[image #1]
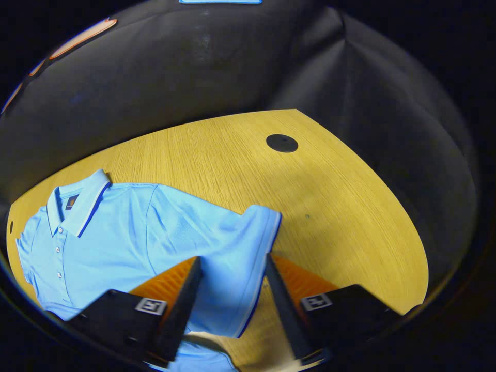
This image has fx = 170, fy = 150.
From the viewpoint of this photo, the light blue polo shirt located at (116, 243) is 4.8 inches away.
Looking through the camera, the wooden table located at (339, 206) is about 6.8 inches away.
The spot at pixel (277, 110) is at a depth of 13.6 inches.
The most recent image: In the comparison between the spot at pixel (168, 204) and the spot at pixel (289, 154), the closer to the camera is the spot at pixel (168, 204).
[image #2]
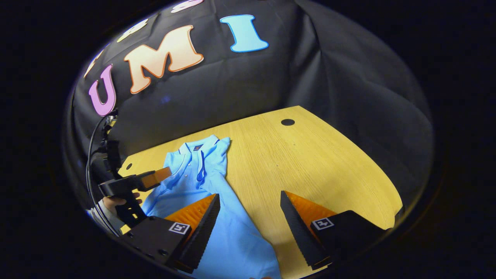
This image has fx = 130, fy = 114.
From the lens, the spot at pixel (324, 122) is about 16.2 inches away.
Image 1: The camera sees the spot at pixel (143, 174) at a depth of 7.6 inches.
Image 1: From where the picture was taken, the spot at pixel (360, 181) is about 8.0 inches away.
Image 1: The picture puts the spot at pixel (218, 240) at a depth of 5.5 inches.
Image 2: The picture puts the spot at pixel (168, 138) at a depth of 20.7 inches.
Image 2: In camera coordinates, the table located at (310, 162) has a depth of 11.1 inches.
